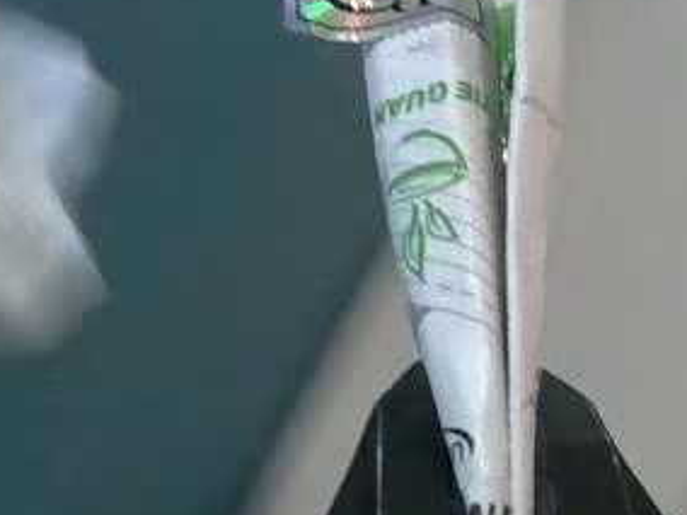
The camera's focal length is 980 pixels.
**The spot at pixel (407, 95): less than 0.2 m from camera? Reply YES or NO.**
YES

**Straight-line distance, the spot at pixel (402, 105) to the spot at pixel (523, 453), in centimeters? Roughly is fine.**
4 cm

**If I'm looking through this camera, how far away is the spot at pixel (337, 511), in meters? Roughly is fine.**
0.08 m

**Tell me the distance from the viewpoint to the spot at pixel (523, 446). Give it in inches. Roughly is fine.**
3 in

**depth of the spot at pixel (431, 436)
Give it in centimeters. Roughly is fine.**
8 cm

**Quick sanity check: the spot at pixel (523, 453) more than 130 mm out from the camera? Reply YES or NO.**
NO

